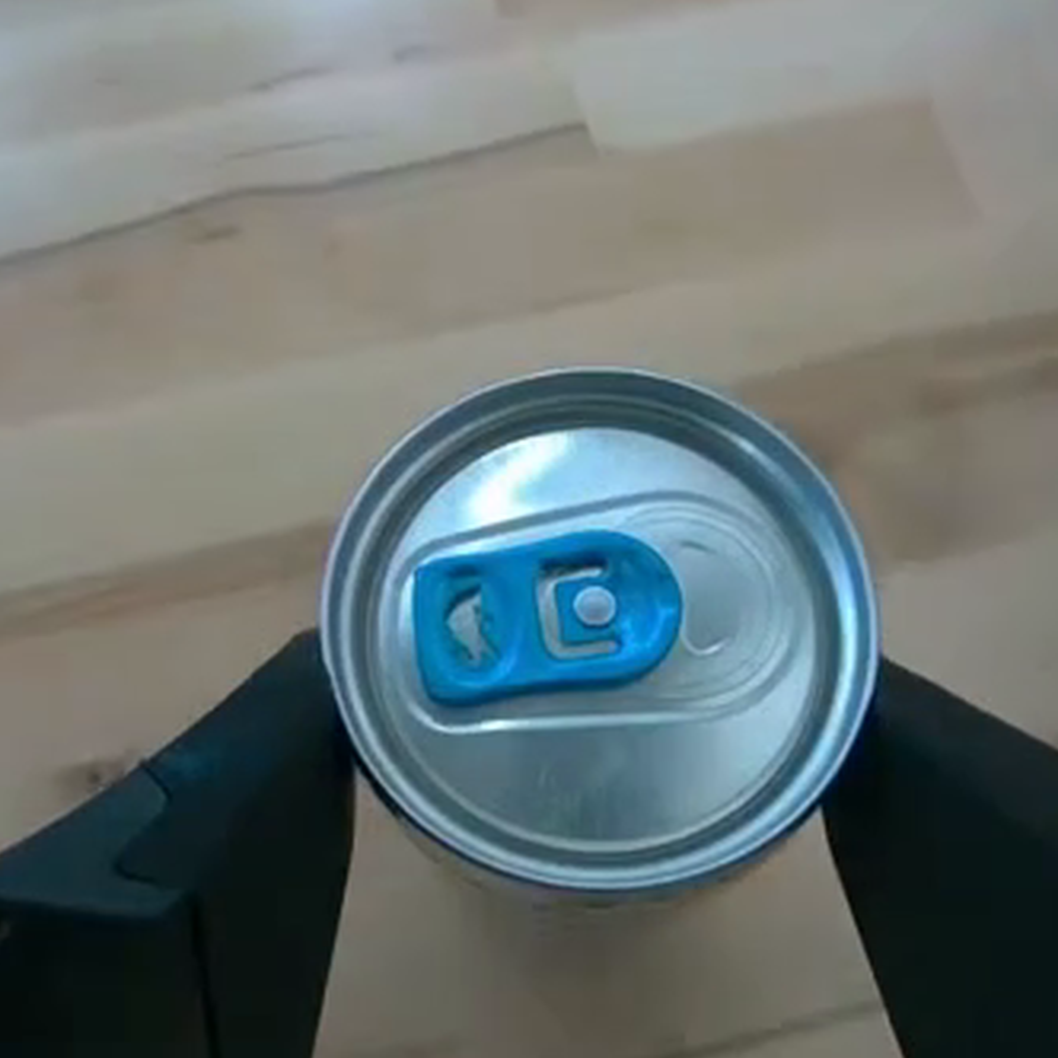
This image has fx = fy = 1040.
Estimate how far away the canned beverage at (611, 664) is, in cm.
10.0
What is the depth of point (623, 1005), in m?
0.213
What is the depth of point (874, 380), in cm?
26.5
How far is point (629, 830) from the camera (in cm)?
8.9
